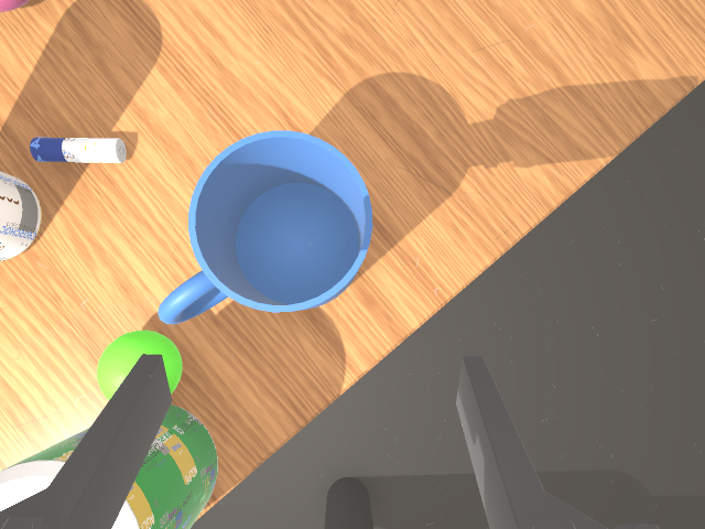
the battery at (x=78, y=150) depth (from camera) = 27.5 cm.
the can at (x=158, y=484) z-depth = 19.6 cm.
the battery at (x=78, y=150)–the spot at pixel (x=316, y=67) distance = 15.1 cm.
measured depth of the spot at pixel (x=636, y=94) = 30.0 cm.
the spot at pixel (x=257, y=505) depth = 98.3 cm.
